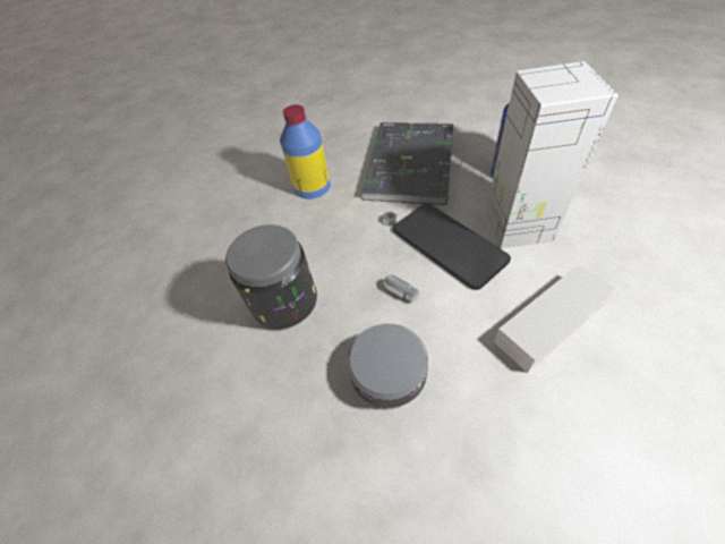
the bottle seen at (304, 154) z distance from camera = 55.1 centimetres
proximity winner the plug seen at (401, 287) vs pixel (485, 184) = the plug seen at (401, 287)
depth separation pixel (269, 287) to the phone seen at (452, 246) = 11.2 centimetres
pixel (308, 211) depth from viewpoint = 60.0 centimetres
